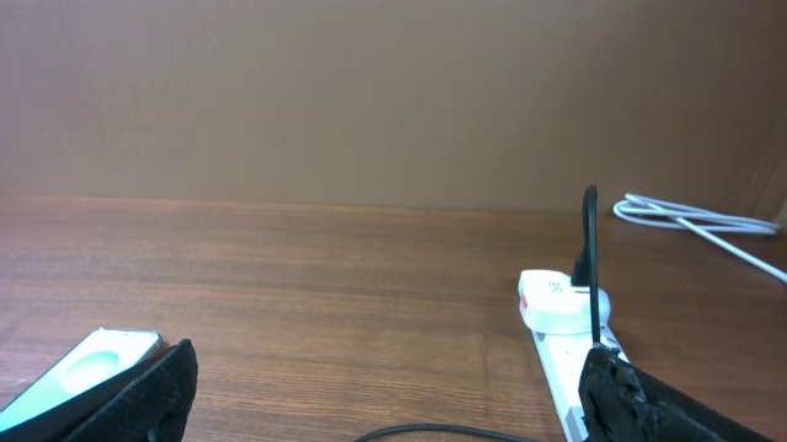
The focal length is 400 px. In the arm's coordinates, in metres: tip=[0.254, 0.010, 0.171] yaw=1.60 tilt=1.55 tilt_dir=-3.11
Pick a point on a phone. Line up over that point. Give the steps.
Phone: pixel (113, 349)
Going straight down, the gripper lands: below the image
Offset right in the image ~ -0.239 m
Offset up in the image ~ 0.186 m
Image right, in the arm's axes = (cos(yaw), sin(yaw)) = (cos(1.60), sin(1.60)) = (-0.029, 1.000)
Image up, in the arm's axes = (-sin(yaw), cos(yaw)) = (-1.000, -0.029)
Move = offset right * image right + offset up * image up = -0.239 * (-0.029, 1.000) + 0.186 * (-1.000, -0.029) = (-0.179, -0.244) m
Target = tip + move = (0.254, 0.010) + (-0.179, -0.244) = (0.075, -0.234) m
Distance to move = sqrt((-0.179)**2 + (-0.244)**2) = 0.303 m
Lined up already (within 0.02 m)? 0.303 >= 0.02, so no
